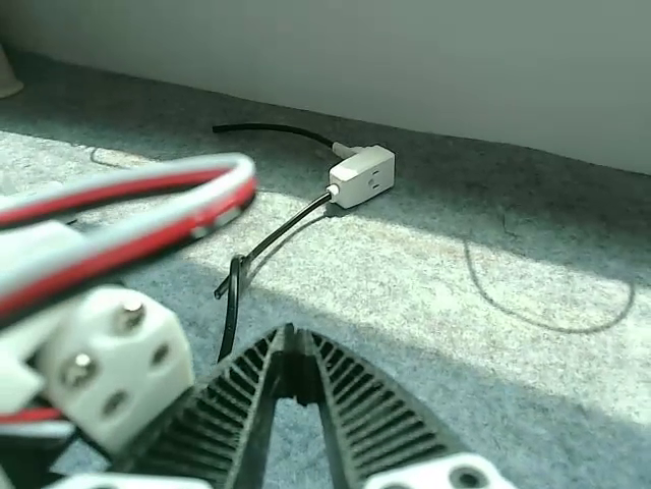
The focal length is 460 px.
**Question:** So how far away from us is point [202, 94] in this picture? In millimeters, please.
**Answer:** 481 millimeters

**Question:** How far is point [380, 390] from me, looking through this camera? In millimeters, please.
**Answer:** 98 millimeters

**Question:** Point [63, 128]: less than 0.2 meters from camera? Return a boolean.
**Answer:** false

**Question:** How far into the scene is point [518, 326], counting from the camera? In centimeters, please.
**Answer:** 25.1 centimeters

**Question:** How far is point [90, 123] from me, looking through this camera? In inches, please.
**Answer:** 17.0 inches

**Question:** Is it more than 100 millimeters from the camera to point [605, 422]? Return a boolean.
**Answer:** true

